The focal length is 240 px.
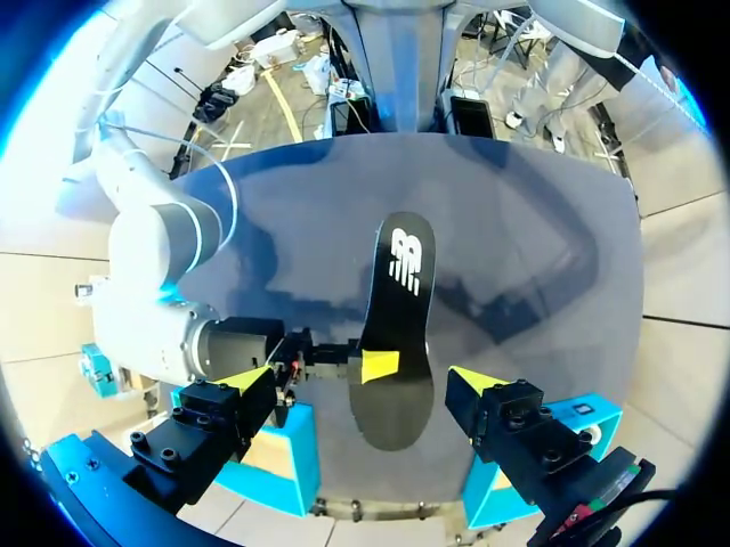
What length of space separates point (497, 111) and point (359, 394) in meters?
1.819

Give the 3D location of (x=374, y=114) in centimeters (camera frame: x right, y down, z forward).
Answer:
(5.3, -74.0, 90.1)

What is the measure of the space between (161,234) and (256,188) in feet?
1.326

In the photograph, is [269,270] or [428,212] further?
[269,270]

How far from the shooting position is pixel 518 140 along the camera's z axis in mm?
1123

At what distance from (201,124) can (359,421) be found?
1.994 metres

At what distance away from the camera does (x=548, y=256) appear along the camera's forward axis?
1.395 ft

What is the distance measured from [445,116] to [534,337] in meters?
1.027

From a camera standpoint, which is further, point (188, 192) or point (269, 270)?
point (188, 192)

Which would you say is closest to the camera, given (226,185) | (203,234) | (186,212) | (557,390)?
(186,212)

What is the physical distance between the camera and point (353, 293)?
49.6 centimetres

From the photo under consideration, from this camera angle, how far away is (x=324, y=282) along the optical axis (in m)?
0.507

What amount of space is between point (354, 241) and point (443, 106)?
0.946 metres

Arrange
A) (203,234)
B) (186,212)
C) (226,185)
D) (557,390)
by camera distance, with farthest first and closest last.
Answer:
(226,185) → (557,390) → (203,234) → (186,212)

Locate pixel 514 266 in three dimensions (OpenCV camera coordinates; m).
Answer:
(0.323, -0.028, 0.440)

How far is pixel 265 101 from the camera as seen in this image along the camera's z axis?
1.434 m

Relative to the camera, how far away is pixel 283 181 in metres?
0.530

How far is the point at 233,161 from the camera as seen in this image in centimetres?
56.2

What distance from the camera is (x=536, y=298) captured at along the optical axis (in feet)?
1.407

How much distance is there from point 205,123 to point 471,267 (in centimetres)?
241.9

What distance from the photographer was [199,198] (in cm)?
58.0

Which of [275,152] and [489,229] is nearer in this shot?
[489,229]

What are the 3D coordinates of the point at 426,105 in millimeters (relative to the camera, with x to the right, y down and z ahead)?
(231, -638, 695)
